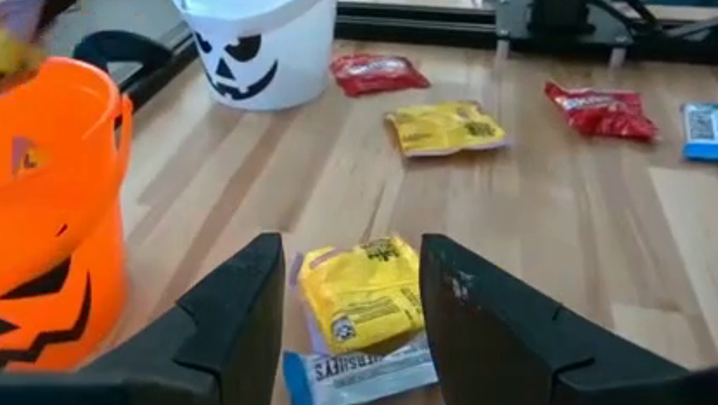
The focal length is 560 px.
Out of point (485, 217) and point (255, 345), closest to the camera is point (255, 345).
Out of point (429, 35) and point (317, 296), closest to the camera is point (317, 296).
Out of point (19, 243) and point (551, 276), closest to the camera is point (19, 243).
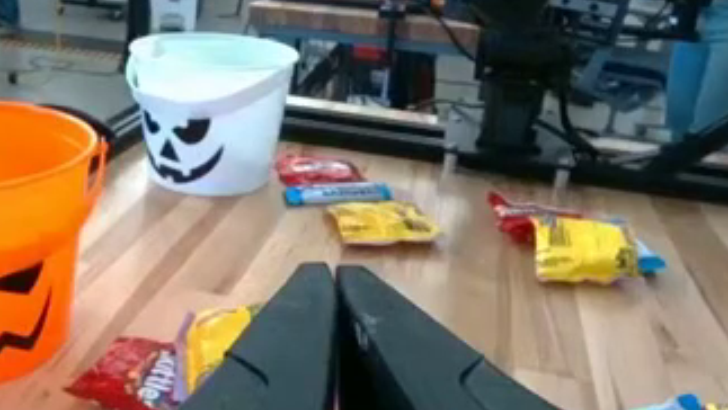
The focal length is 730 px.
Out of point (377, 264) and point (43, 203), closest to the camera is point (43, 203).
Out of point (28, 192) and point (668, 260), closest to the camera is point (28, 192).
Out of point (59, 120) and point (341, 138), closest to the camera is point (59, 120).
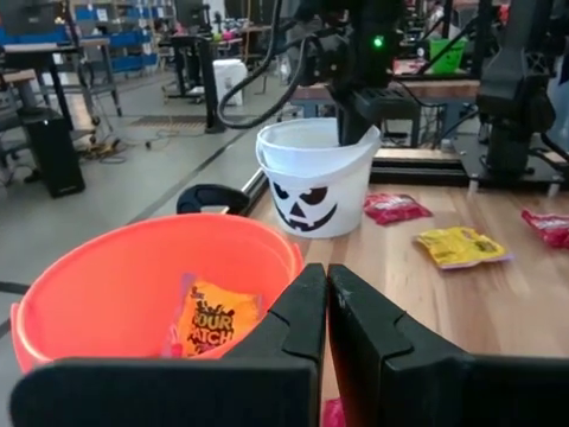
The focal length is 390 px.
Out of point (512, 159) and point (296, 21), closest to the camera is point (296, 21).
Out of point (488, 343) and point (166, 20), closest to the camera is point (488, 343).
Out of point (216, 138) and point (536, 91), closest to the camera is point (536, 91).
